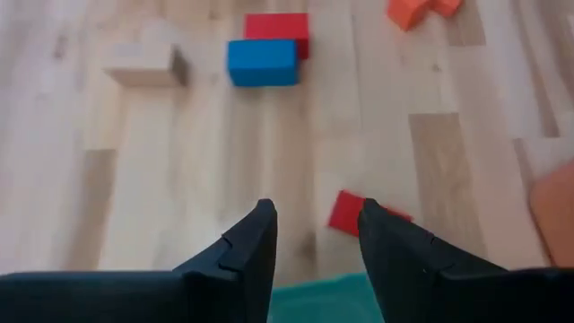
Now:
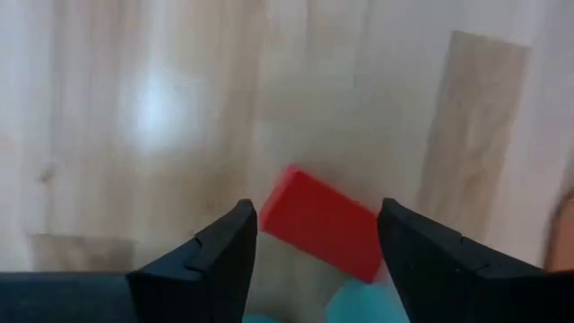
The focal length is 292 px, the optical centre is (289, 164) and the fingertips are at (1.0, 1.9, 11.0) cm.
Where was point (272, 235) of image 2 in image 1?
[337, 229]
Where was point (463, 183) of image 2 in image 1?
[448, 190]
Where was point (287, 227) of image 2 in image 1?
[345, 224]
